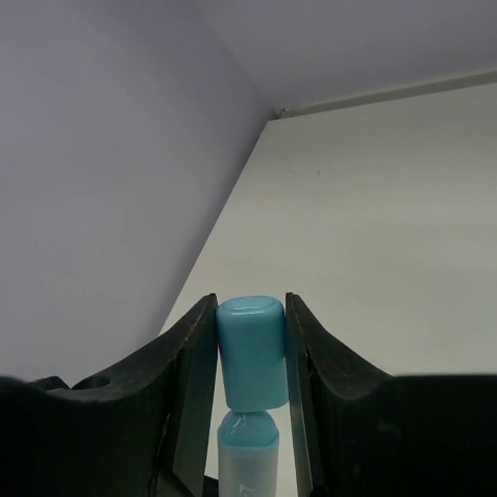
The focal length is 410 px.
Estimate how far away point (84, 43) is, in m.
0.55
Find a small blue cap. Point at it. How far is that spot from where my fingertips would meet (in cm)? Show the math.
Where the fingertips would meet: at (252, 306), depth: about 14.9 cm
Small blue cap: at (251, 322), depth: about 14.1 cm
Forward = object depth - fingertip depth = 14.1 - 14.9 = -0.8 cm
Right of the fingertips: about 0.0 cm
Down from the fingertips: about 0.4 cm
Total distance = sqrt(forward^2 + right^2 + down^2) = sqrt((-0.8)^2 + 0.0^2 + 0.4^2) = 0.9 cm
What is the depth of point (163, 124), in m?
0.65
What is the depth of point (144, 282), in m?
0.65
